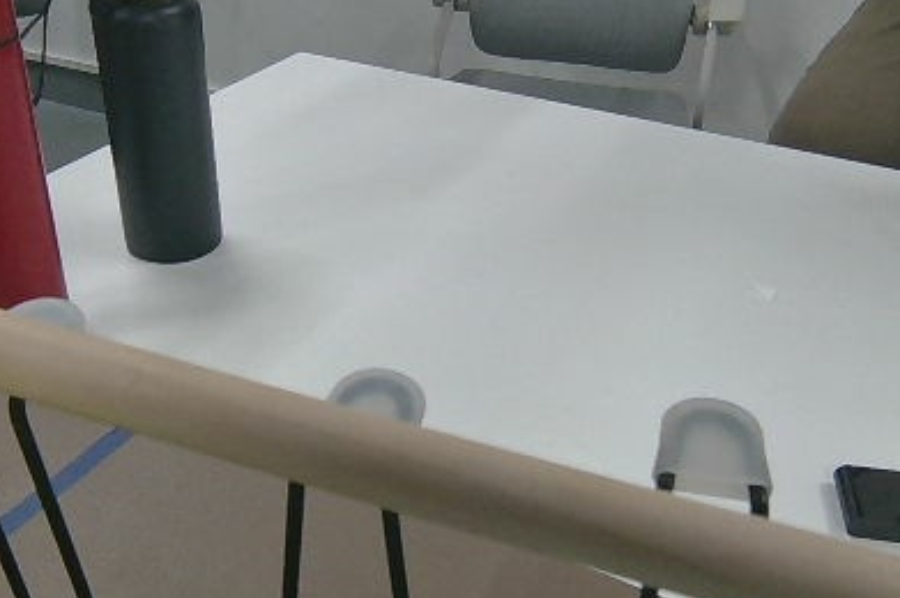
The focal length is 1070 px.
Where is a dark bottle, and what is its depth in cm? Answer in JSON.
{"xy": [143, 14], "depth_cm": 68.0}
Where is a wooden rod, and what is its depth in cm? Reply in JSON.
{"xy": [825, 585], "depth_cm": 14.2}
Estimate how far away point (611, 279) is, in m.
0.769
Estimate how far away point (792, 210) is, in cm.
87.2
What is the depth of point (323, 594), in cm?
37.3
